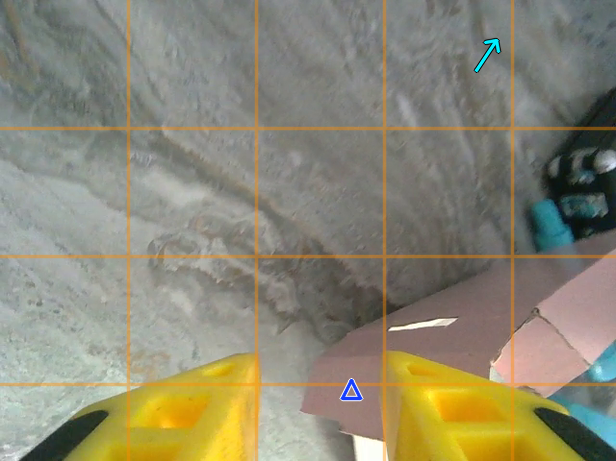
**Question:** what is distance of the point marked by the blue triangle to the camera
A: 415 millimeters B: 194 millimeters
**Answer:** B

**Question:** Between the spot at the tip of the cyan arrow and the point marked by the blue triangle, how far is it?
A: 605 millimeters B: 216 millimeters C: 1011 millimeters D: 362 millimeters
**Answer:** D

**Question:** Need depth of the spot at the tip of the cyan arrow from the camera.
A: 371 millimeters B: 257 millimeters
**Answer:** A

